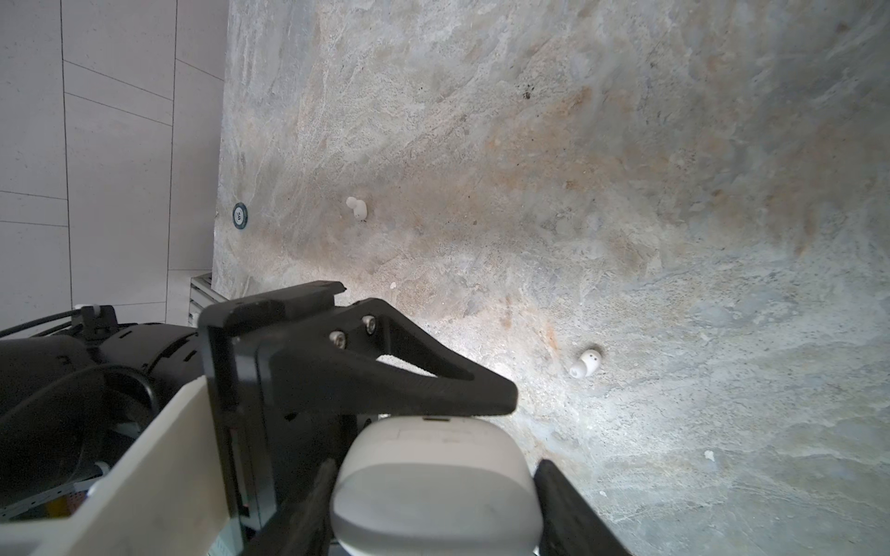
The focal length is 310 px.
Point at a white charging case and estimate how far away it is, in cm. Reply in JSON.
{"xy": [434, 489], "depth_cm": 7.6}
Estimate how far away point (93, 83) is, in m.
0.45
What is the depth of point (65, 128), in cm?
44.2
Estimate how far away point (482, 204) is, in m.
0.30
